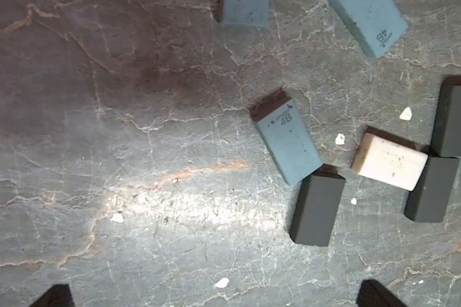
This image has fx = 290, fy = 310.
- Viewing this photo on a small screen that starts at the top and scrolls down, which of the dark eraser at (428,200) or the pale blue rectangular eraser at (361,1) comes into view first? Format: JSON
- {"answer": "the pale blue rectangular eraser"}
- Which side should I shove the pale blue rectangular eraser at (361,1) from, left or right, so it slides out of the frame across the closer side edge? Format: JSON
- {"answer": "left"}
